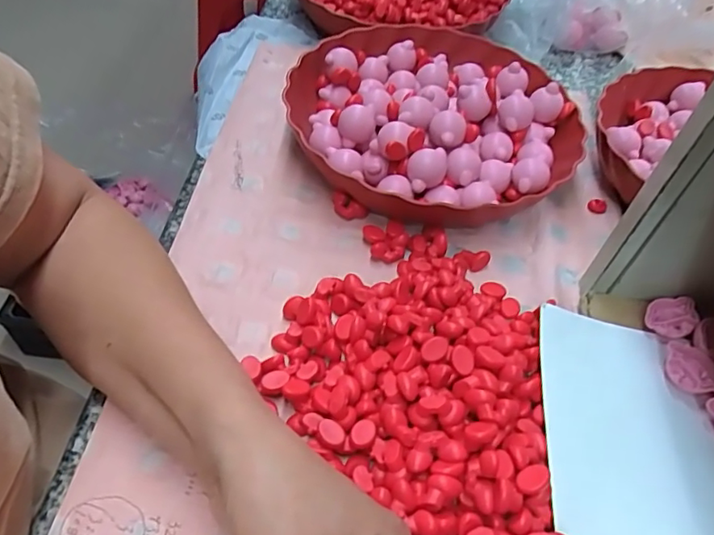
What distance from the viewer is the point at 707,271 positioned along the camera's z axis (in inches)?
13.54

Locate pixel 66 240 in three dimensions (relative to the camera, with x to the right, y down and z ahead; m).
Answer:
(-0.166, -0.015, 0.308)

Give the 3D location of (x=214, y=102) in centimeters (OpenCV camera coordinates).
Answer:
(-13.2, -15.2, 50.0)

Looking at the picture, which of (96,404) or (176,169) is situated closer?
(96,404)

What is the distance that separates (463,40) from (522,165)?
16.7 centimetres

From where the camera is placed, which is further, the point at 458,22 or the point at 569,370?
the point at 458,22

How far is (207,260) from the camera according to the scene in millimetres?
386

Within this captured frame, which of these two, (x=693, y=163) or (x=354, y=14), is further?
(x=354, y=14)

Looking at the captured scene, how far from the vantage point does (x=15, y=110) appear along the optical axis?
27.0 centimetres

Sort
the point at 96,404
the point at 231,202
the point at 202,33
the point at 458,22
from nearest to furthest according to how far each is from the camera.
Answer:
the point at 96,404 < the point at 231,202 < the point at 458,22 < the point at 202,33

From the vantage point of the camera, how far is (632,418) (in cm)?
32.4

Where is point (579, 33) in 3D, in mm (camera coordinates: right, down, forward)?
(246, -259, 604)

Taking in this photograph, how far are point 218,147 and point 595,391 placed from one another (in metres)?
0.34

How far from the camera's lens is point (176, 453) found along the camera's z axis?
0.986 feet

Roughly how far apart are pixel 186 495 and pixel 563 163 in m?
0.37

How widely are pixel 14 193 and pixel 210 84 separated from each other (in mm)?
294

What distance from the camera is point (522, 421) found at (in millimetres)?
319

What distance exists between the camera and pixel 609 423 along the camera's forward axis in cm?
31.9

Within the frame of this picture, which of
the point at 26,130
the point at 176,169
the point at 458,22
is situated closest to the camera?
the point at 26,130

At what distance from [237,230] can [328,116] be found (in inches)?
4.98

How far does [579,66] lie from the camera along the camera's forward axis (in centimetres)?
60.5

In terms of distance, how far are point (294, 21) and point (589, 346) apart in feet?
1.58

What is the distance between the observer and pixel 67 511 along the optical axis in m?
0.28
